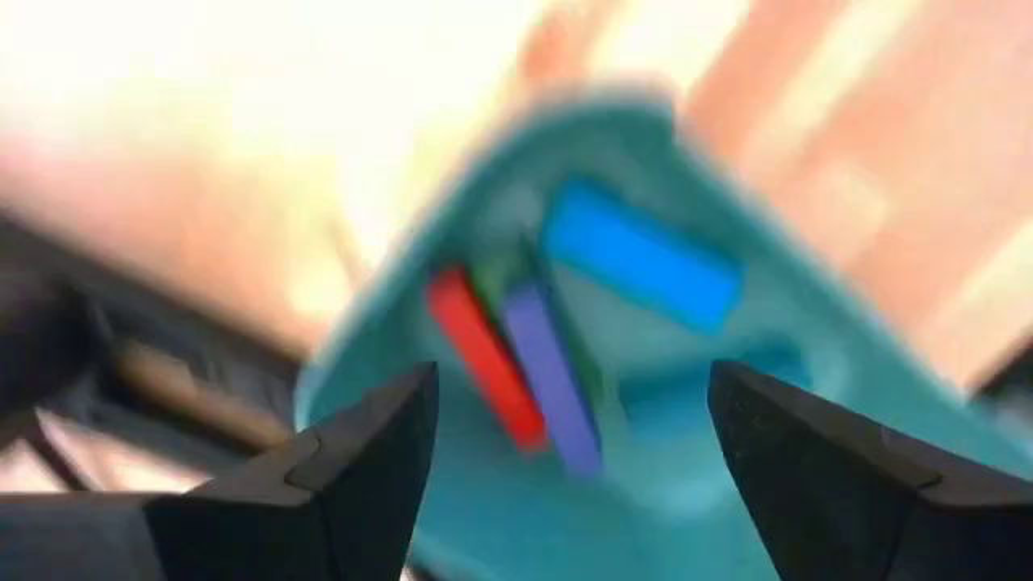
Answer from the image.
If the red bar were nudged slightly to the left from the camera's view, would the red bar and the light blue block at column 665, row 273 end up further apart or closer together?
Further apart

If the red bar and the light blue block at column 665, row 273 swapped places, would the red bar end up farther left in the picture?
No

